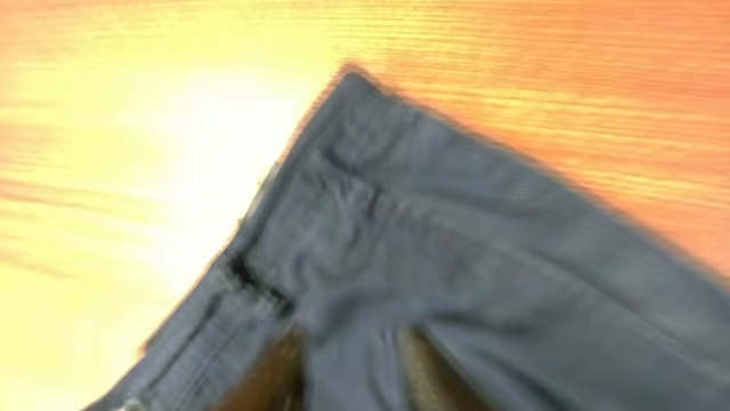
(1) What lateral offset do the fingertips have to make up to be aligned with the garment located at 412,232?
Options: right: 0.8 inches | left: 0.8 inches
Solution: right: 0.8 inches
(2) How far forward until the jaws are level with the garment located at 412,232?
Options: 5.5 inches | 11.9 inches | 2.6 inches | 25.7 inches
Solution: 2.6 inches
